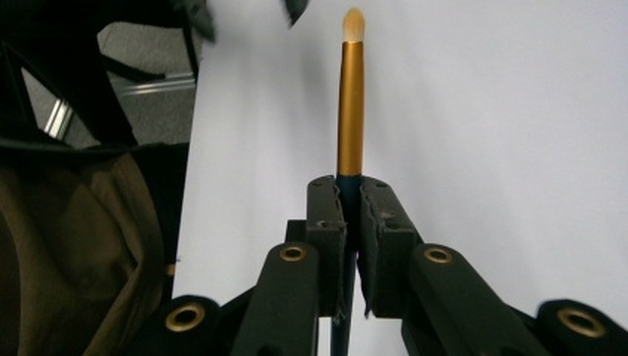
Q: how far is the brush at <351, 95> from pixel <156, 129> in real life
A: 46 in
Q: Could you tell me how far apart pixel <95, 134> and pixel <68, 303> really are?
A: 13 in
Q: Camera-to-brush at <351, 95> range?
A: 4 in
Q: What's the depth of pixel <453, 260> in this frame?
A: 3 in
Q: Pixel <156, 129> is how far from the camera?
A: 43 in
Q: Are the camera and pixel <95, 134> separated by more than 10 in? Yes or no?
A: Yes
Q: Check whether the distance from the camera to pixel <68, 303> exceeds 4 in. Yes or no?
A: Yes
